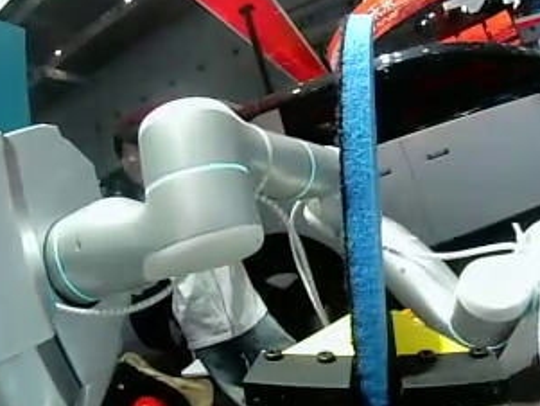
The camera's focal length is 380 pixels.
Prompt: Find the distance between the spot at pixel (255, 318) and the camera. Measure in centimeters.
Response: 154.4

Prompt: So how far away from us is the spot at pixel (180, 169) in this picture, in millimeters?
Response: 385

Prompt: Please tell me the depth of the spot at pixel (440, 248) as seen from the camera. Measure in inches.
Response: 95.7

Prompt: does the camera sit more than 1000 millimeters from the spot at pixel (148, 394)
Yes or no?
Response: Yes.

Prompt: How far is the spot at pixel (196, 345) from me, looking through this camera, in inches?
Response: 61.9

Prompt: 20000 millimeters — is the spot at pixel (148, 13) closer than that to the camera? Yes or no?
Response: Yes.

